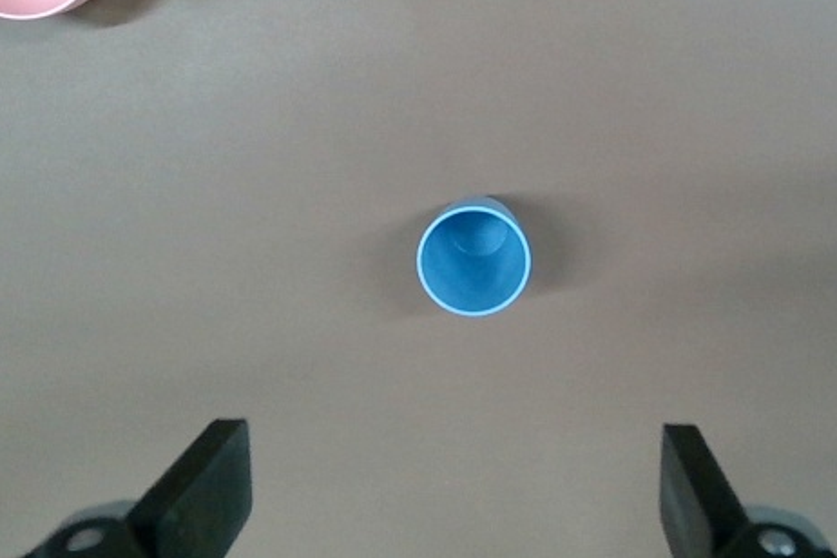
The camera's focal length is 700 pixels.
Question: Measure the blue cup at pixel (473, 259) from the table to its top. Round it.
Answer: 9 cm.

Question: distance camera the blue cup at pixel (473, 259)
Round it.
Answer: 58 cm.

